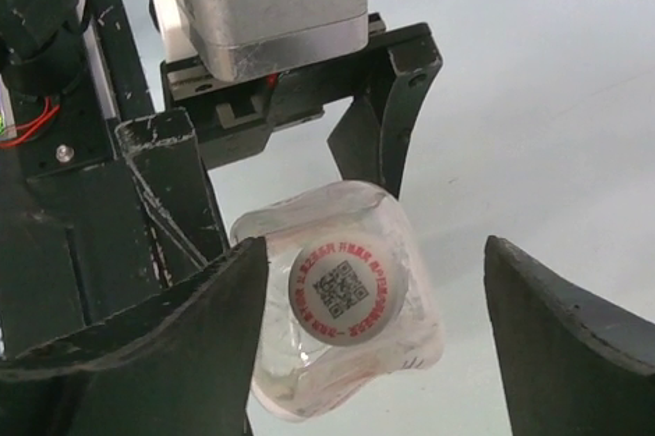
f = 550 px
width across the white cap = 31mm
